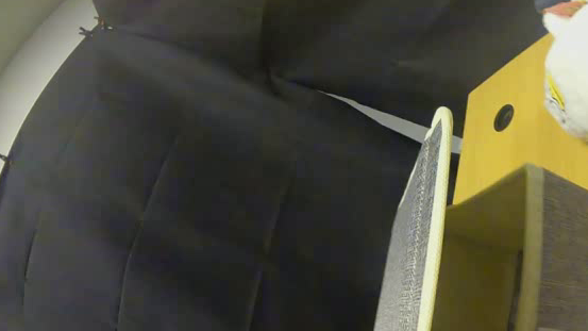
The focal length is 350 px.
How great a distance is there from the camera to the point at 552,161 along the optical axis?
0.367 meters

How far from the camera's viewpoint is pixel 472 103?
0.708 m

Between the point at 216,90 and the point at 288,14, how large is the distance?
0.357 m

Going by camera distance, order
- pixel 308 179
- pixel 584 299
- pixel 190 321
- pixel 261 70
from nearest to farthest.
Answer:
pixel 584 299
pixel 190 321
pixel 308 179
pixel 261 70

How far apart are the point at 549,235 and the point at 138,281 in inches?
36.44

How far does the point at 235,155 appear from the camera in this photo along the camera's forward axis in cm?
98.1

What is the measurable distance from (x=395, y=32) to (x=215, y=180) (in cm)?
61.8

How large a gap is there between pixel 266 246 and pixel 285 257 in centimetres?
5.9

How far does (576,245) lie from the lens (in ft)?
0.483

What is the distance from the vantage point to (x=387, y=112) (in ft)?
3.461

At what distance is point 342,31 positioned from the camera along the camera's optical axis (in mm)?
799

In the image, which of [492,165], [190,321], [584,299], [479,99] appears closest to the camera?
[584,299]

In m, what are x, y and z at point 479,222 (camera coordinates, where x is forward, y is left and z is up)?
(0.293, -0.174, -0.061)

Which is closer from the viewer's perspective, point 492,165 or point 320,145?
point 492,165

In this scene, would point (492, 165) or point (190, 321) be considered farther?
point (190, 321)

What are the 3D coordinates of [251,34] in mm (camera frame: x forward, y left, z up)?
(954, 150, 431)

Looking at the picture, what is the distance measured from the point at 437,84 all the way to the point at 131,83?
93.7cm

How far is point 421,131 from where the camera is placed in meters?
1.096

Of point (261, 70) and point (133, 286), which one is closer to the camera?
point (133, 286)

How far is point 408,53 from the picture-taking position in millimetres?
766

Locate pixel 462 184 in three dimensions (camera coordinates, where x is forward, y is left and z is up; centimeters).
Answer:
(61.1, -31.9, -3.7)

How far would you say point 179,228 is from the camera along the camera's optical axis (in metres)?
0.888

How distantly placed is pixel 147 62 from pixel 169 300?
844 millimetres
